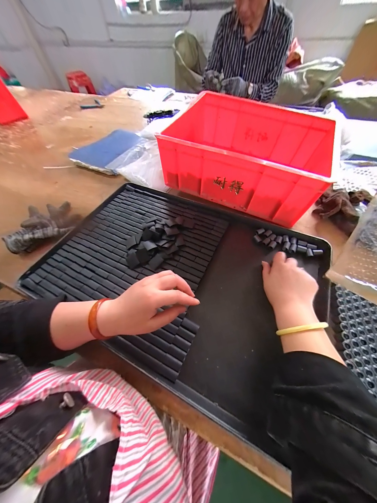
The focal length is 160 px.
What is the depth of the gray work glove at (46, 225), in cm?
45.2
